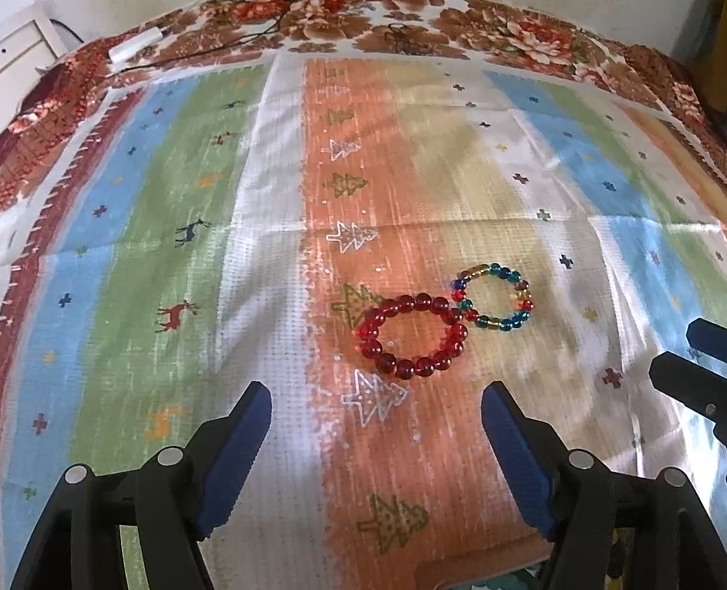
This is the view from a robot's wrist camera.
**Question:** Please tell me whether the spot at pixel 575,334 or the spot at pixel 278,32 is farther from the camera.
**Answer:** the spot at pixel 278,32

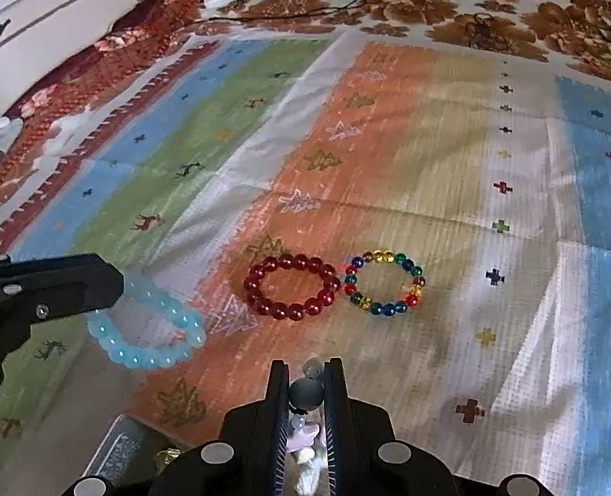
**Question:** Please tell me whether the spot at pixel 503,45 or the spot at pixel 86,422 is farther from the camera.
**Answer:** the spot at pixel 503,45

